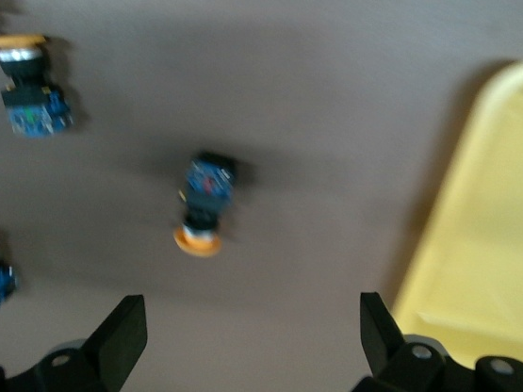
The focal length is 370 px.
Question: What is the separation between the fingertips and the yellow tray seen at column 489, row 287, in mm? A rough figure will do. Use a full sentence.
Answer: From the fingertips, the distance to the yellow tray seen at column 489, row 287 comes to 258 millimetres.

